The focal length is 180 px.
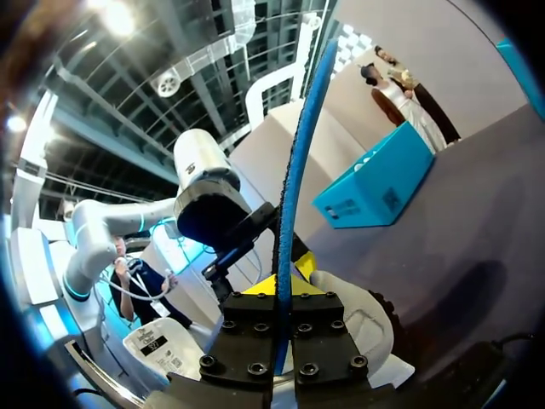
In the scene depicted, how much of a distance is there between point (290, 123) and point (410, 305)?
6.191 feet

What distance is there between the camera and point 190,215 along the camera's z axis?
0.164 m

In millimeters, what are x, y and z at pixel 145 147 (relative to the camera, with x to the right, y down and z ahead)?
(-3773, -1679, 3565)

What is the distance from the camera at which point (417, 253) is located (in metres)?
0.203

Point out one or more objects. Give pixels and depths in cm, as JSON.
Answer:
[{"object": "insole", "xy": [293, 187], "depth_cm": 8.2}]

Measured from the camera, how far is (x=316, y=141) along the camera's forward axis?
68.94 inches

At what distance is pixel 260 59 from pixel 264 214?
5.358m

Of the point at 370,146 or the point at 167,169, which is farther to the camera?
the point at 167,169

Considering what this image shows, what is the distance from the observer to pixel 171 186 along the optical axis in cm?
536.4

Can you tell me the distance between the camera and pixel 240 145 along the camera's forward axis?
1.908 metres

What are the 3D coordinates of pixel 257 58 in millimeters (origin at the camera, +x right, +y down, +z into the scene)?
(-717, -4060, 3501)

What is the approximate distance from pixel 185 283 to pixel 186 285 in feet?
0.115

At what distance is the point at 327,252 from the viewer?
51.7cm

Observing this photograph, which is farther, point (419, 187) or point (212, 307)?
point (212, 307)

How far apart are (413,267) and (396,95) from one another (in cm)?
219.8

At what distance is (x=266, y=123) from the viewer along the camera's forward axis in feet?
5.736

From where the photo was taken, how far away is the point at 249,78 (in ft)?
13.630

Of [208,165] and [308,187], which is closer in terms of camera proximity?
[208,165]
